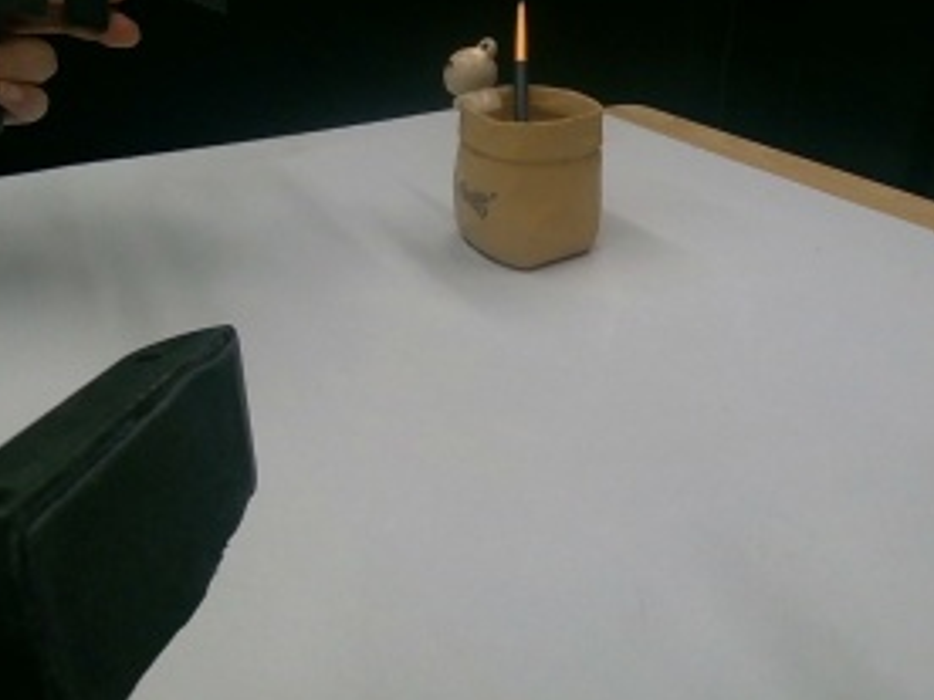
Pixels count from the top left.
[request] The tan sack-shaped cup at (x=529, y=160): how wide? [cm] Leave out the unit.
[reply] 7.6
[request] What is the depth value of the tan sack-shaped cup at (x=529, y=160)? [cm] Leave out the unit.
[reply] 35.4
